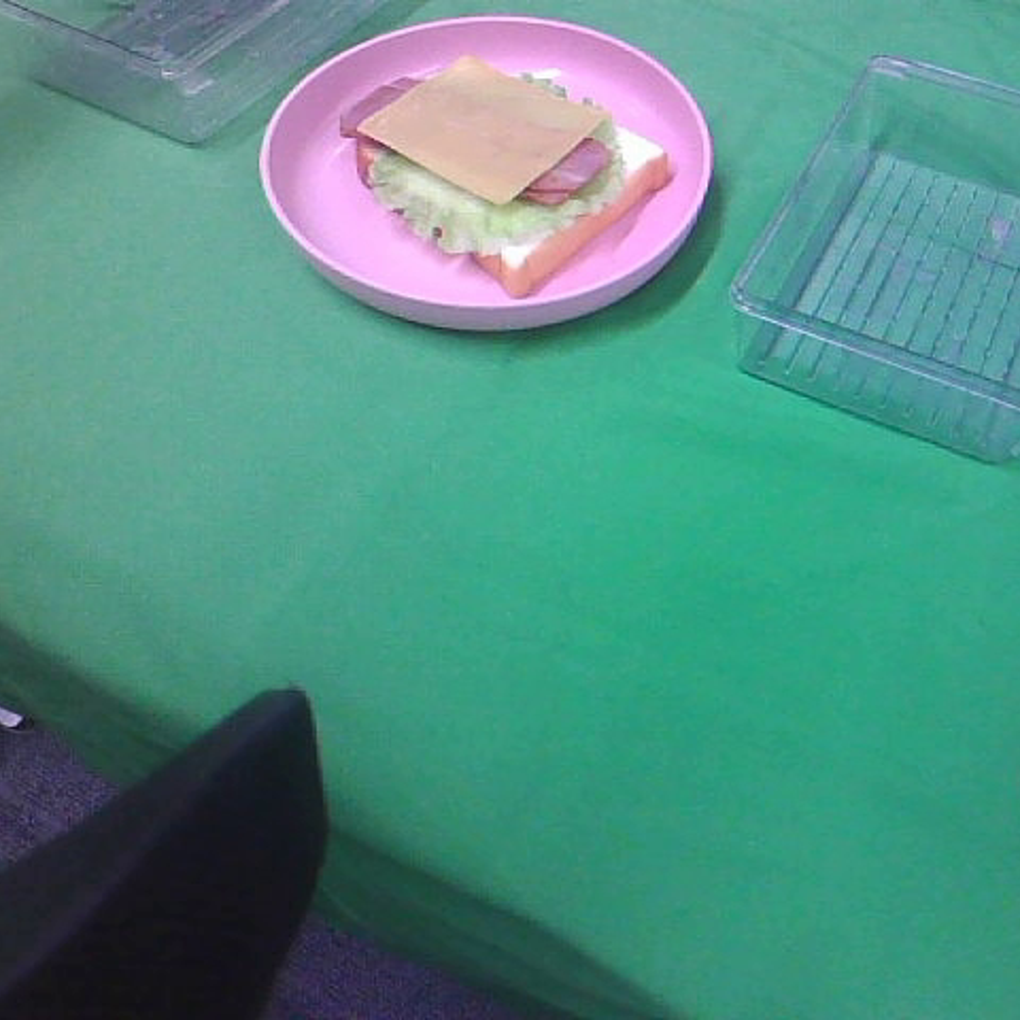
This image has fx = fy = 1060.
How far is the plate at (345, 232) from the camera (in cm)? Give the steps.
Actual size ~ 20.0 cm
Opposite edges: (262, 173), (710, 173)
Apparent size = 710 - 262 = 448 px
Depth = focal length * actual size / apparent size = 1060 * 20.0 / 448 = 47.3 cm
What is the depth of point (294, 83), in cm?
55.7
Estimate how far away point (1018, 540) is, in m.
0.416
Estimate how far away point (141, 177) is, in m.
0.511
